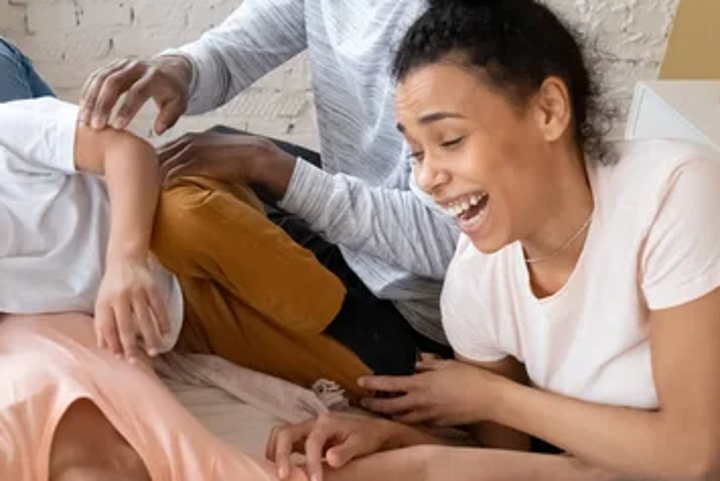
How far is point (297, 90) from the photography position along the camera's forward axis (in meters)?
2.76

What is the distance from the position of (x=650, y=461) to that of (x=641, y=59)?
6.60 ft

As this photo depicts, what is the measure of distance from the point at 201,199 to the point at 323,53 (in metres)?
0.41

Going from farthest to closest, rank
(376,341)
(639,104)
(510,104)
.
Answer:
(639,104) → (376,341) → (510,104)

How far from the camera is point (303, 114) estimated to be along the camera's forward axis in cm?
281

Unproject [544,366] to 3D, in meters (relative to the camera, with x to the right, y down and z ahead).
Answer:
(0.22, 0.15, 1.25)

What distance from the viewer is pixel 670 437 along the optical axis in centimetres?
115

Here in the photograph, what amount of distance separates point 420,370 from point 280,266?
0.75ft

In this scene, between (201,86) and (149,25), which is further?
(149,25)

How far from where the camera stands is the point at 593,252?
1157 mm

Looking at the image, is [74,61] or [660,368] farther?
[74,61]

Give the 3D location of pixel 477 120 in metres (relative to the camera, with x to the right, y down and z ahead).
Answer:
(0.12, -0.12, 1.09)

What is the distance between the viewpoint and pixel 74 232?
1336mm

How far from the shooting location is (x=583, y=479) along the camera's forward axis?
1.23 metres

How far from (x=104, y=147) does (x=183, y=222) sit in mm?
141

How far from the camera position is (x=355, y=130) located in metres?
1.58

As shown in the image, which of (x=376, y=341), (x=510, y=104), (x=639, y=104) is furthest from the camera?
(x=639, y=104)

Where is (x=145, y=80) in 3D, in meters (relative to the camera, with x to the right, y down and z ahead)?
(-0.29, -0.21, 1.38)

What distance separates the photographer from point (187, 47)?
161cm

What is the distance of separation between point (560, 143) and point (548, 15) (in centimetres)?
14

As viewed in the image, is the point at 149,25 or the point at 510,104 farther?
the point at 149,25

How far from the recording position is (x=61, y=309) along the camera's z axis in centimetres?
130

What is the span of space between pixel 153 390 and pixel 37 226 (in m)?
0.29
